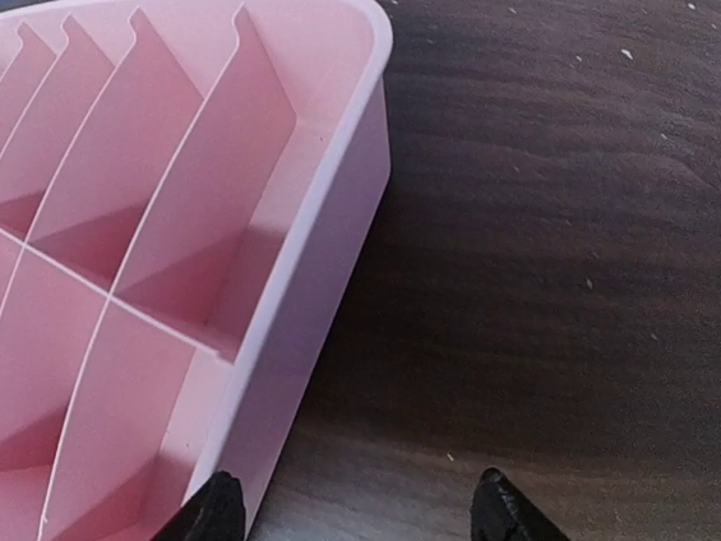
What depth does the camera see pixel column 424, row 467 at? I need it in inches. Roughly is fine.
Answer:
6 inches
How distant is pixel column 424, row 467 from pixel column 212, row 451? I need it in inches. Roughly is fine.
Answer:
4 inches
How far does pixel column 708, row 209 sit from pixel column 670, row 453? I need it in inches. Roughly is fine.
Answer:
4 inches
